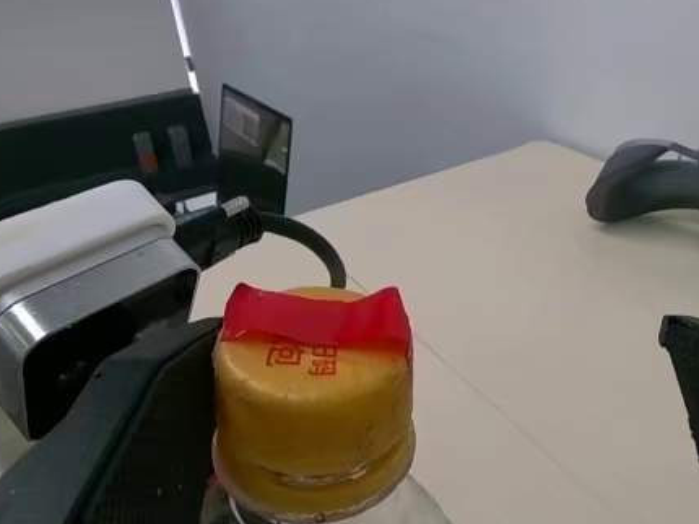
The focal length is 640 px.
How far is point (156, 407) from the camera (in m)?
0.072
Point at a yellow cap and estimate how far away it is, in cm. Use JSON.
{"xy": [314, 438], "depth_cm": 8.9}
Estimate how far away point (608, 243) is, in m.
0.612
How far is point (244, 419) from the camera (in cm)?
8.9
